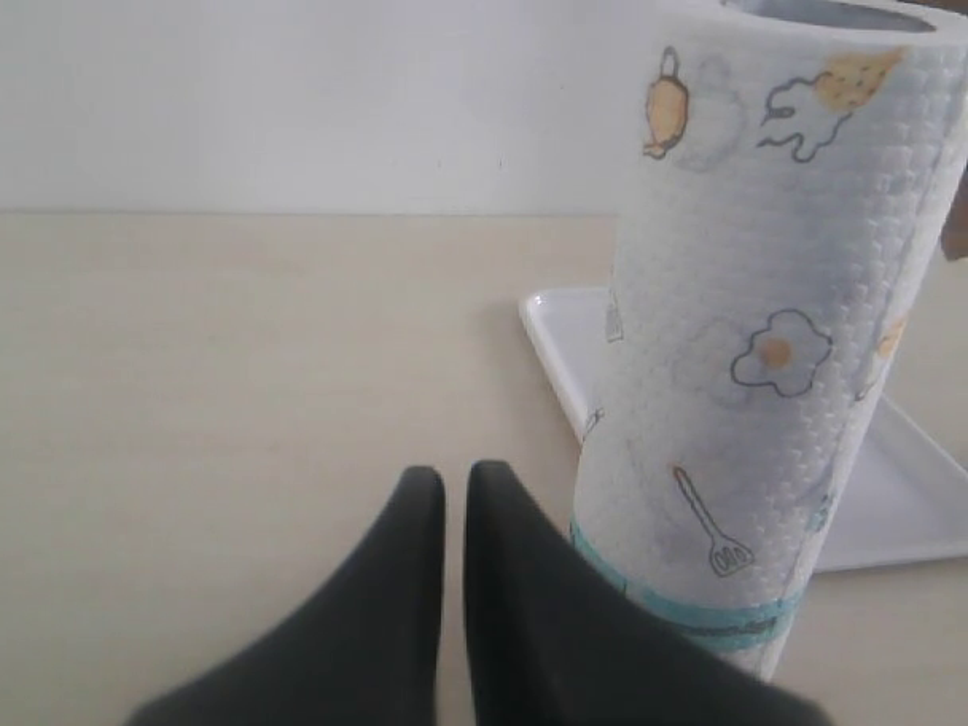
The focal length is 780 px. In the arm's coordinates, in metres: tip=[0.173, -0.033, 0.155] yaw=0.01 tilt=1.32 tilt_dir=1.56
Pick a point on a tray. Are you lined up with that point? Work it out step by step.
Tray: pixel (901, 513)
Where the gripper would land if lowered vertically: below the image
Error right in the image ≈ 0.230 m
Error up in the image ≈ 0.189 m
Image right, in the arm's axes = (cos(yaw), sin(yaw)) = (cos(0.01), sin(0.01)) = (1.000, 0.010)
Image up, in the arm's axes = (-sin(yaw), cos(yaw)) = (-0.010, 1.000)
Move = error right * image right + error up * image up = 0.230 * (1.000, 0.010) + 0.189 * (-0.010, 1.000) = (0.228, 0.191) m
Target = tip + move = (0.173, -0.033) + (0.228, 0.191) = (0.401, 0.158) m
Distance to move = sqrt(0.228^2 + 0.191^2) = 0.297 m
Lined up (within 0.02 m)? 0.297 >= 0.02, so no
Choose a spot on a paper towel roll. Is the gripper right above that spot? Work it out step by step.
Paper towel roll: pixel (803, 136)
Where the gripper would land if lowered vertically: below the image
Error right in the image ≈ 0.069 m
Error up in the image ≈ 0.083 m
Image right, in the arm's axes = (cos(yaw), sin(yaw)) = (cos(0.01), sin(0.01)) = (1.000, 0.010)
Image up, in the arm's axes = (-sin(yaw), cos(yaw)) = (-0.010, 1.000)
Move = error right * image right + error up * image up = 0.069 * (1.000, 0.010) + 0.083 * (-0.010, 1.000) = (0.068, 0.084) m
Target = tip + move = (0.173, -0.033) + (0.068, 0.084) = (0.241, 0.051) m
Distance to move = sqrt(0.068^2 + 0.084^2) = 0.108 m
Lined up (within 0.02 m)? 0.108 >= 0.02, so no
